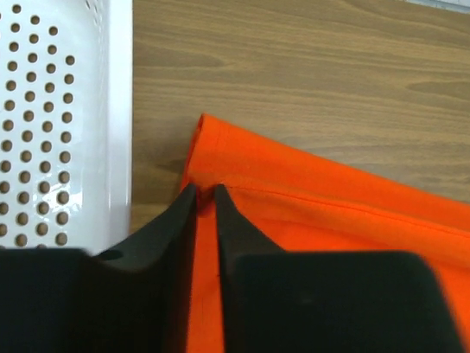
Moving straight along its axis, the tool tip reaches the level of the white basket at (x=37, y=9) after 115 mm.
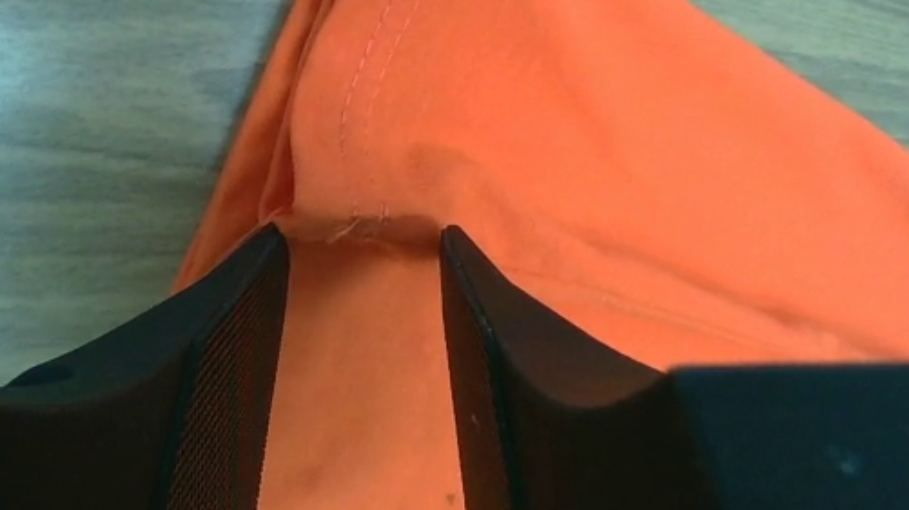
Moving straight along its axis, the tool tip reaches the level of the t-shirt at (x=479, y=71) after 36 mm.
